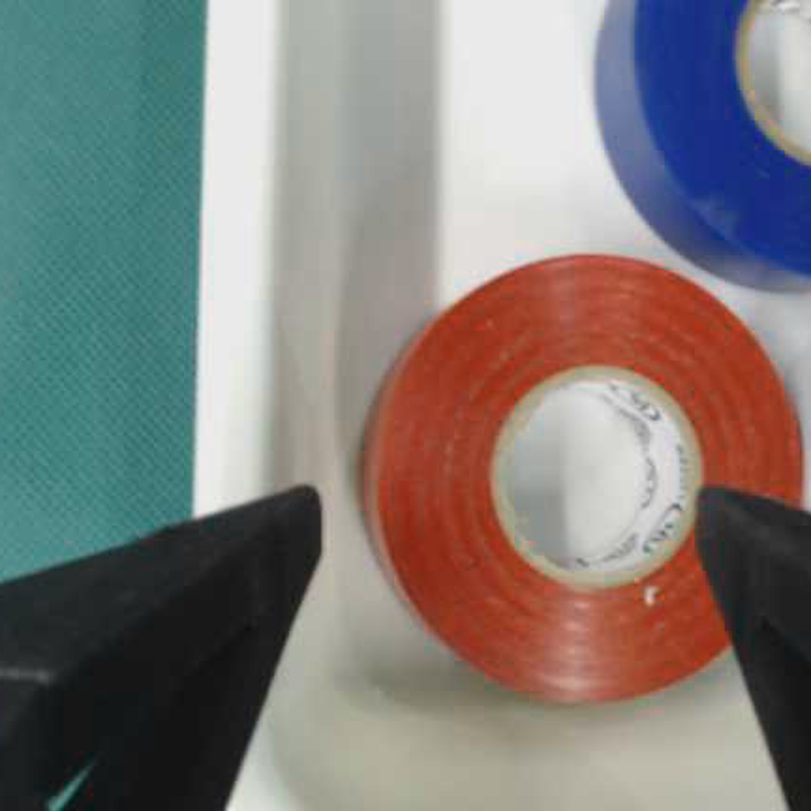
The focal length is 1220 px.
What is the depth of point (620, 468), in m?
0.20
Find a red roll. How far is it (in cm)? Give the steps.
Location: (612, 627)
Edges: (480, 668), (675, 274)
Apparent size = √((675 - 480)² + (668 - 274)²) = 440 px
Physical size ≈ 7.3 cm
Depth = focal length × physical size / apparent size = 1220 × 7.3 / 440 = 20.2 cm
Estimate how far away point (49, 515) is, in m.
0.20
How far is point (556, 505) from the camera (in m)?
0.20
